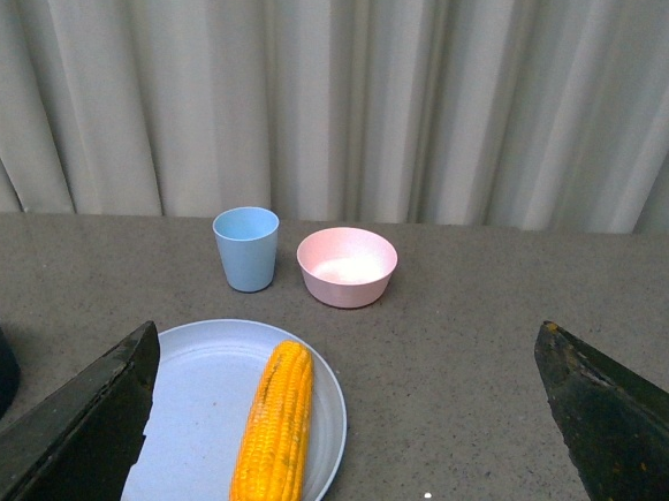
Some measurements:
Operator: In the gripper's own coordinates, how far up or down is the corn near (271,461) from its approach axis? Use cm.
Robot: 22.7 cm down
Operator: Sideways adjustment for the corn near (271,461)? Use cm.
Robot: 2.9 cm to the left
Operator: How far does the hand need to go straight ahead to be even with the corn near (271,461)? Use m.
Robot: 0.117 m
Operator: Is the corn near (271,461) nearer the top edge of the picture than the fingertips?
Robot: no
